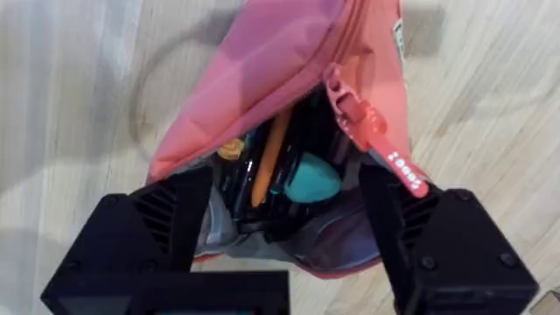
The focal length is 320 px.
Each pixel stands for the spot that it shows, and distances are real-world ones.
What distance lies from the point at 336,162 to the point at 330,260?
0.211 ft

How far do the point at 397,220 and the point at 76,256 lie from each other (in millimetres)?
124

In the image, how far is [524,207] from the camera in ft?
0.871

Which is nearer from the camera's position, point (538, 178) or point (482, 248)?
point (482, 248)

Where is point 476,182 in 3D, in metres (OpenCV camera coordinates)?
(0.155, 0.024, 0.258)

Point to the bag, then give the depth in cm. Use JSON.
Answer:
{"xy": [262, 79], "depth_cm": 17.7}

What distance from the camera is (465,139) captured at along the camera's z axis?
0.243 meters

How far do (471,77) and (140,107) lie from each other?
0.241 metres

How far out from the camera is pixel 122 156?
0.259 meters

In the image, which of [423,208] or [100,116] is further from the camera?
[100,116]

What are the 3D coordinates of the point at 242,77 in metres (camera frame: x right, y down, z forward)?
(-0.023, -0.043, 0.180)

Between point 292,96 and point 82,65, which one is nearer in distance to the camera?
point 292,96

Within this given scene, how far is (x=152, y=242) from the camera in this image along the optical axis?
0.119 meters

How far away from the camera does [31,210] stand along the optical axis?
28.4cm

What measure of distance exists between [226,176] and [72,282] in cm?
13.4

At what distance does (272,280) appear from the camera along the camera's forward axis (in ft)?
0.320

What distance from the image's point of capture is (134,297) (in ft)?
0.306

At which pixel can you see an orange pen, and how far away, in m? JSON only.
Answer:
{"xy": [269, 157], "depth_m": 0.214}

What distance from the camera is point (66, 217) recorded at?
0.286 meters
